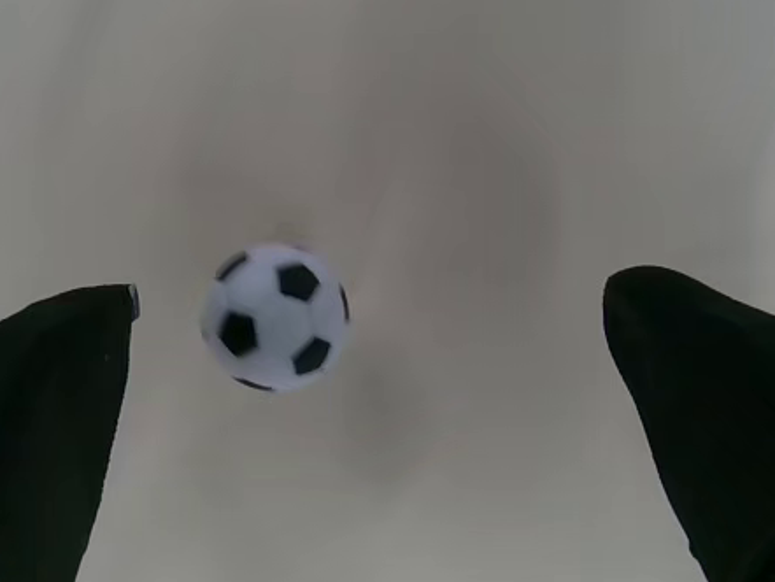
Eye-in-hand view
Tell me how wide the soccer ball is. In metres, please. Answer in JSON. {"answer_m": 0.021}
